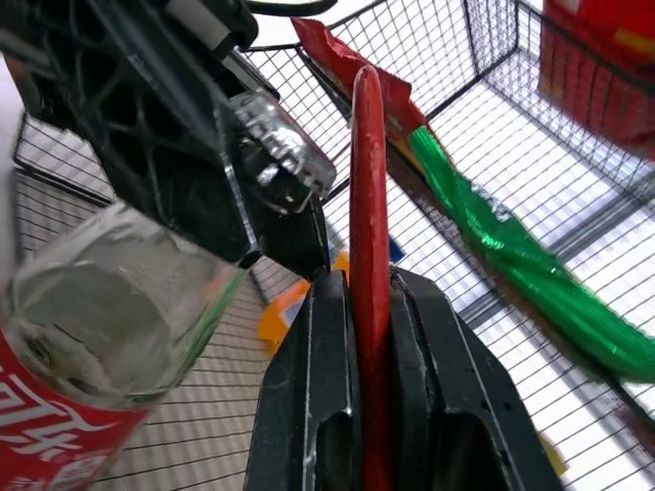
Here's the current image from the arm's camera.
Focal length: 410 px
is the camera less than 4 centimetres away from the point at (465, 358)
Write 1 for yes and 0 for no.
0
What's nearer the camera in this picture, the point at (299, 327) or the point at (217, 47)?
The point at (299, 327)
Determine the distance from the point at (400, 318) to the point at (432, 303).
0.8 centimetres
